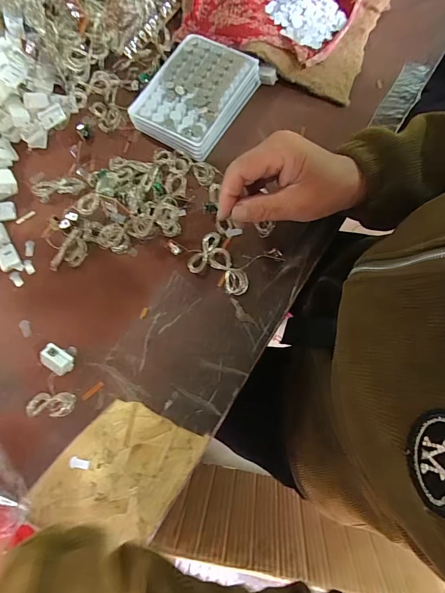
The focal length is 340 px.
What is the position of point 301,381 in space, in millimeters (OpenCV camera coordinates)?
(89, 96, 387)

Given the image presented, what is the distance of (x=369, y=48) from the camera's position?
0.412 m

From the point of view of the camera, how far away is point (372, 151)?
289 mm

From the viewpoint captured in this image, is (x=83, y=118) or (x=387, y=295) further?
(x=83, y=118)

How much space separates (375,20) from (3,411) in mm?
603

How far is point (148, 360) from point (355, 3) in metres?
0.490

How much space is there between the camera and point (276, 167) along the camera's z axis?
0.269m

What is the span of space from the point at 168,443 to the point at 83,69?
40.9cm

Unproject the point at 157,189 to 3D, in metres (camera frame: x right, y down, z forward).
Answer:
(-0.069, -0.114, 0.364)

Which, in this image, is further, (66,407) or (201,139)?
(201,139)

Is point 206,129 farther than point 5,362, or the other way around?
point 206,129

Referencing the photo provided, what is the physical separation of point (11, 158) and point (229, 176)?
0.896 feet

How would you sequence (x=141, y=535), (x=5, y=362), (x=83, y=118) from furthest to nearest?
(x=83, y=118)
(x=5, y=362)
(x=141, y=535)

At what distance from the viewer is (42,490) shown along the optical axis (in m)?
0.299

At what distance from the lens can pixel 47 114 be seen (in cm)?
38.4

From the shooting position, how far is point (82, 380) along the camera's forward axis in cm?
32.2

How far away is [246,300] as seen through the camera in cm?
33.6

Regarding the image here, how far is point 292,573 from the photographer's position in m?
0.460

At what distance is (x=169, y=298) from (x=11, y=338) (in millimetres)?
159

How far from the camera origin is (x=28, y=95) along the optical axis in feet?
1.252

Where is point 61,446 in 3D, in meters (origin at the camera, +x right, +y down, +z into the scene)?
(-0.145, 0.135, 0.309)

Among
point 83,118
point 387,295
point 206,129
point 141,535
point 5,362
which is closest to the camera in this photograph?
point 387,295

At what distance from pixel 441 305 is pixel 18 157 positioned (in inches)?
17.31
